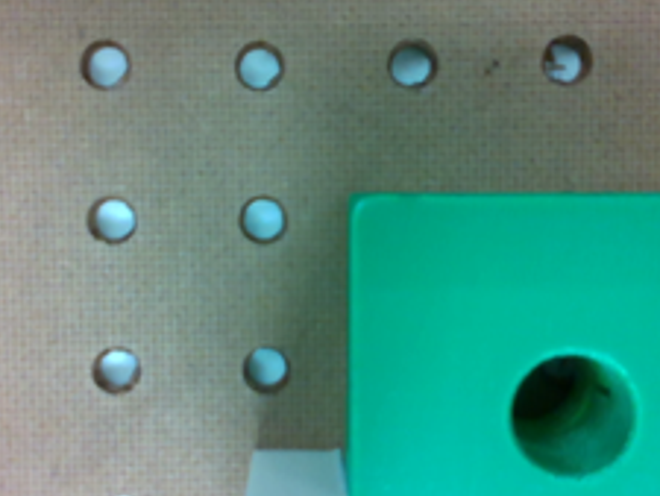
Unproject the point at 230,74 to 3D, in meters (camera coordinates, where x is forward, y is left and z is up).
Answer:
(0.148, 0.016, 0.029)

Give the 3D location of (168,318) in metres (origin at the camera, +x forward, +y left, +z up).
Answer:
(0.151, 0.027, -0.012)

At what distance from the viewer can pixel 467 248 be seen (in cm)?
11.5

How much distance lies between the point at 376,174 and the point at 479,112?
20 millimetres

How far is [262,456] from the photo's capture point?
5.89 inches

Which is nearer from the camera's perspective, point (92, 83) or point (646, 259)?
point (646, 259)

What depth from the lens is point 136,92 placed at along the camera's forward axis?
14.8 cm

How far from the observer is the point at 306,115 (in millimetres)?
149

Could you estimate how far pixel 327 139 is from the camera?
149 millimetres

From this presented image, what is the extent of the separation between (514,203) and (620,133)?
0.045m

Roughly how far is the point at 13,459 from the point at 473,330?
0.084m

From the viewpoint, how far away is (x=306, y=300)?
0.151 meters

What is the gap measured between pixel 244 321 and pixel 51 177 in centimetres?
4.0

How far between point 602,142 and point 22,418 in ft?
0.352

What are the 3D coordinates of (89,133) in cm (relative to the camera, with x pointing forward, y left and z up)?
(14.8, 4.0, 1.9)

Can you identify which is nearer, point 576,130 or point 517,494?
point 517,494

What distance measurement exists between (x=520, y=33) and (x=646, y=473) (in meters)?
0.072

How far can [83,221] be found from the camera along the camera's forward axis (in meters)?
0.149

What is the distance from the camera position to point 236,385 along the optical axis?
0.499 ft

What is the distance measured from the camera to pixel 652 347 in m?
0.116

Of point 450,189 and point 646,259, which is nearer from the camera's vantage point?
point 646,259
